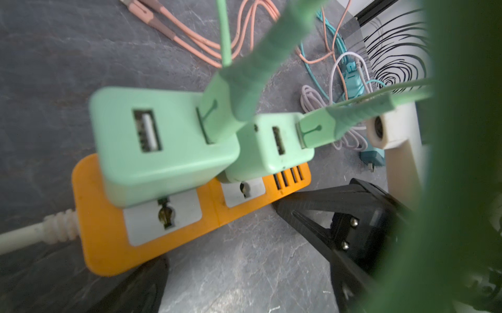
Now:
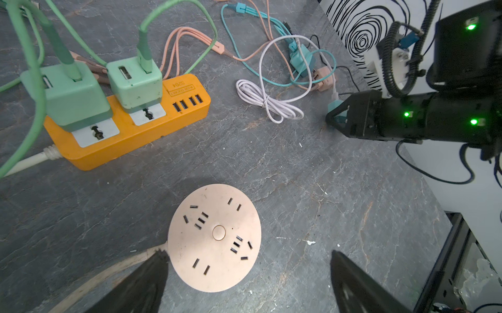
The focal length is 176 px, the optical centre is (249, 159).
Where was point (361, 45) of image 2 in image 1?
[386, 86]
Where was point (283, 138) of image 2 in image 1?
[332, 167]
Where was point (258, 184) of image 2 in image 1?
hidden
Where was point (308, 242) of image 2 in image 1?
hidden
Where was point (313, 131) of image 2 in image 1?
[354, 165]
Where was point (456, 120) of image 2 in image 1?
moved
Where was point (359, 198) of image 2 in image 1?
hidden
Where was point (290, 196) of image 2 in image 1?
hidden
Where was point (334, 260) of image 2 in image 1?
on the gripper
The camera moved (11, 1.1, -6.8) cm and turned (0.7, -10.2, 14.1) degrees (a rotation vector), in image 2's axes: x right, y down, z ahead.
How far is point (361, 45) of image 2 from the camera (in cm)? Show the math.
In image 1: (386, 86)
Lens distortion: small, but non-square pixels can throw off triangulation
Estimated depth ~ 53.5 cm
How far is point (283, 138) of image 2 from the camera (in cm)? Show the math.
In image 1: (332, 167)
Lens distortion: small
With the camera's turn undone = (332, 167) rotated by (-0.7, 10.2, -14.1) degrees = (374, 143)
Shift in x = 374 - 283 = 91 px
Pixels from centre = 374 - 249 = 125 px
Depth = (focal length * move right - pixels from centre * move ahead) / shift = (176 * 11 - 125 * (-6.8)) / 91 = (1936 - (-850)) / 91 = 2786 / 91 = 30.6 cm
